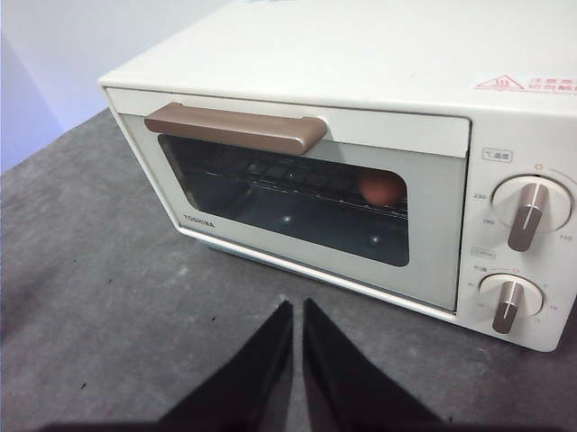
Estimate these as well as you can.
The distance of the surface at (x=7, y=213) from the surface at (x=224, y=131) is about 524 mm.
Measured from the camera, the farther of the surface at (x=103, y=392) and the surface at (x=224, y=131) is the surface at (x=103, y=392).
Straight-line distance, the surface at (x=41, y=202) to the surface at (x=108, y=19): 482 mm.
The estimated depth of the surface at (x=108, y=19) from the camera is 876 mm.
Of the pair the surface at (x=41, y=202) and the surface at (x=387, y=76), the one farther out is the surface at (x=41, y=202).
